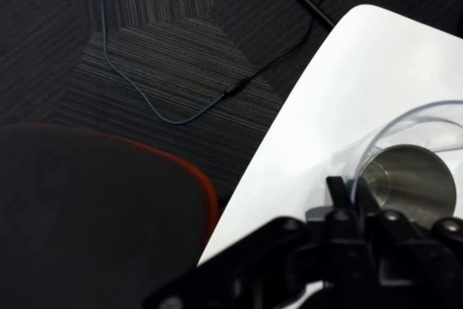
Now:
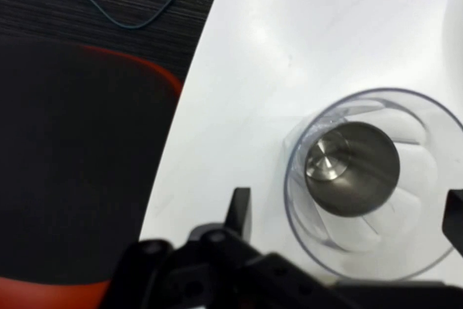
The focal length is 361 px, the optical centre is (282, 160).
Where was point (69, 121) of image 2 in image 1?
[106, 207]
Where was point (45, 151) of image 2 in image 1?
[76, 232]
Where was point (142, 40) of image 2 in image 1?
[181, 134]
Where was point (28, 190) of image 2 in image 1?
[51, 268]
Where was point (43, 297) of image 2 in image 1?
out of view
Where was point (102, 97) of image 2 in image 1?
[140, 190]
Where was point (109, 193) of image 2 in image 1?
[126, 281]
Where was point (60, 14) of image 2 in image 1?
[115, 105]
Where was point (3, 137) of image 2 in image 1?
[43, 214]
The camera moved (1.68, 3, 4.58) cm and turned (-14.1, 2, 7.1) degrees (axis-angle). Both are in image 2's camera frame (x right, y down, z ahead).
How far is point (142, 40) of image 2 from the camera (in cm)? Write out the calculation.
Same point in image 1: (181, 134)
Lens distortion: small
With the camera's turn undone = (181, 134) rotated by (14.1, -2, -7.1) degrees = (154, 55)
Shift in y = 55 - 40 = 15 px
Pixels from centre = 55 - 160 = -105 px
Depth = (focal length · move down - pixels from centre · move ahead) / shift = (361 · 3 - (-105) · 4.58) / 15 = (1083 - (-480.9)) / 15 = 1563.9 / 15 = 104.3 cm
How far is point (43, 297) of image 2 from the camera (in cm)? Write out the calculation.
Same point in image 1: out of view, so can't triangulate
Depth ≈ 65.3 cm
